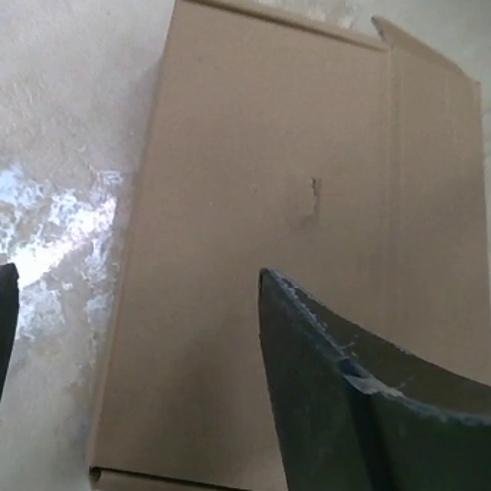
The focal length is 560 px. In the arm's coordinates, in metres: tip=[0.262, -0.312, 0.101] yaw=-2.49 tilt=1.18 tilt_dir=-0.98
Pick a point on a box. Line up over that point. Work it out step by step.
Box: pixel (313, 149)
Where the gripper would land: (122, 300)
Gap right in the image ~ 0.070 m
Gap up in the image ~ 0.059 m
Image right, in the arm's axes = (cos(yaw), sin(yaw)) = (cos(-2.49), sin(-2.49)) = (-0.795, -0.606)
Image up, in the arm's axes = (-sin(yaw), cos(yaw)) = (0.606, -0.795)
Move = gap right * image right + gap up * image up = 0.070 * (-0.795, -0.606) + 0.059 * (0.606, -0.795) = (-0.020, -0.089) m
Target = tip + move = (0.262, -0.312) + (-0.020, -0.089) = (0.242, -0.401) m
Distance to move = sqrt((-0.020)**2 + (-0.089)**2) = 0.091 m
Lined up before the move (within 0.02 m)? 0.091 >= 0.02, so no
